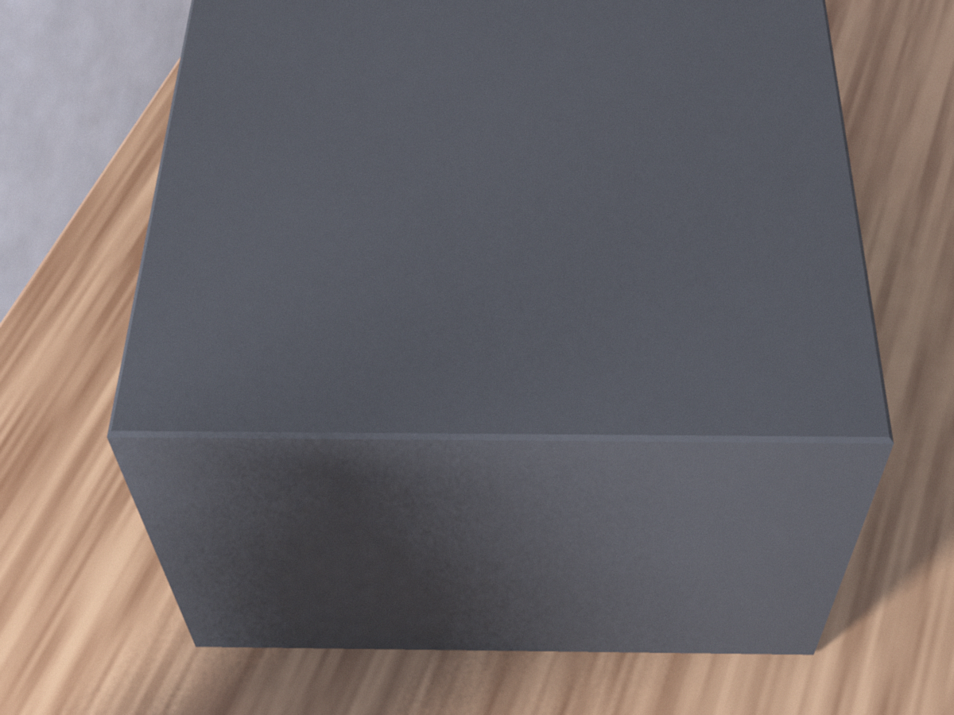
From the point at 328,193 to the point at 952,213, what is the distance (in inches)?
7.37

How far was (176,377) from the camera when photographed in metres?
0.268

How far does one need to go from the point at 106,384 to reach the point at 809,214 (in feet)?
0.593

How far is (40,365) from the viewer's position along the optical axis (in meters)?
0.378

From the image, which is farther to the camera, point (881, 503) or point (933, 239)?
point (933, 239)

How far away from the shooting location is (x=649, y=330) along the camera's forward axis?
0.271m

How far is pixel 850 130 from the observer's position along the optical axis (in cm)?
41.7

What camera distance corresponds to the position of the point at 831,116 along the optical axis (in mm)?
300

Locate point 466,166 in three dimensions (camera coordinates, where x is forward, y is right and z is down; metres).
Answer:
(0.295, -0.002, -0.037)

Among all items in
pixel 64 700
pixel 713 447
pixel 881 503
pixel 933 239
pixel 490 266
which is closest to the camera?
pixel 713 447

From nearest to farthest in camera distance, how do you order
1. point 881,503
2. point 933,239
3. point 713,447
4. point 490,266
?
point 713,447, point 490,266, point 881,503, point 933,239

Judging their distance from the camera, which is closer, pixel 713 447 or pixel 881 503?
pixel 713 447

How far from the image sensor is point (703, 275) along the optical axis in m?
0.278

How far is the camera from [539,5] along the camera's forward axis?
1.050 ft

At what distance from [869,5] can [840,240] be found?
189 millimetres

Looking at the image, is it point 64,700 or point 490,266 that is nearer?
point 490,266

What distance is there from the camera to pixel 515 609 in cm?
31.4

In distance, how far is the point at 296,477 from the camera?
0.272 meters

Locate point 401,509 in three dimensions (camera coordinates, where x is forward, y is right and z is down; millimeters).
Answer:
(280, -14, 28)

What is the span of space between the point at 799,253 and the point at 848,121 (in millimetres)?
152

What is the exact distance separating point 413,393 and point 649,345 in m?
0.043

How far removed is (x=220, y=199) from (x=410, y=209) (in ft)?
0.120

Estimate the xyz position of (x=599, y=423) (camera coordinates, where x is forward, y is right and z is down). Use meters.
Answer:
(0.260, 0.021, 0.011)
